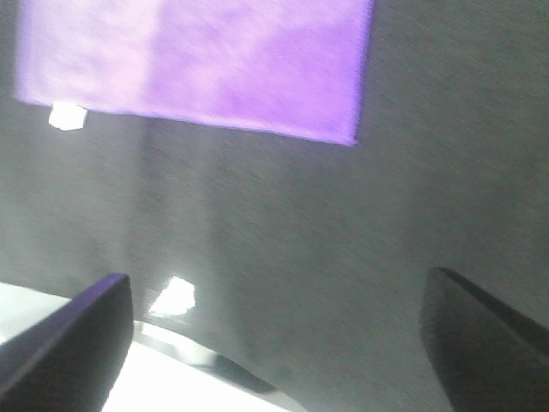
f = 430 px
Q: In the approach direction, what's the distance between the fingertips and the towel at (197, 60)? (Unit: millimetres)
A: 262 millimetres
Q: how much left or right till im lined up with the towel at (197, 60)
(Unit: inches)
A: 2.2 inches left
